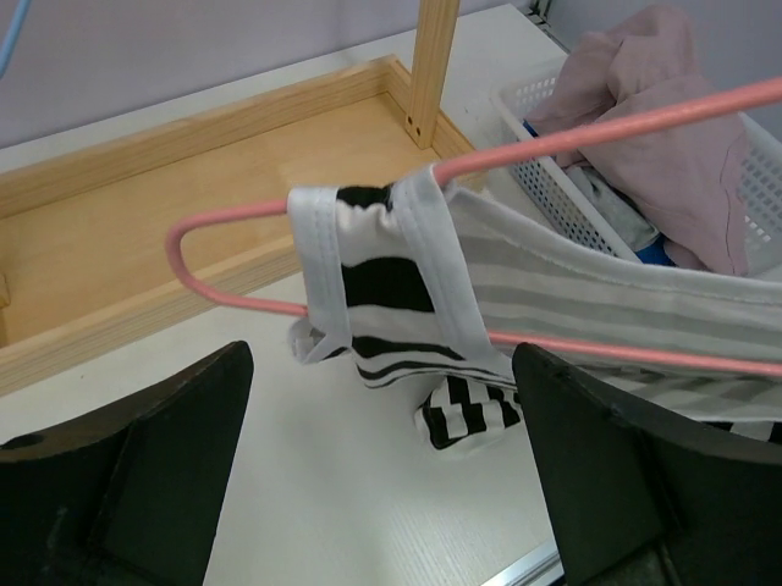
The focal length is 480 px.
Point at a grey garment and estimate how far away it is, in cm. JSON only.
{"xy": [633, 228], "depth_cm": 46.6}
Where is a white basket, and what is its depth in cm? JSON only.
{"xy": [550, 188], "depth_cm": 53.7}
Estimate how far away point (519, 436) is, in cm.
46.0
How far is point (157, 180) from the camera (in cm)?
58.7
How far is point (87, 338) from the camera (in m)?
0.449
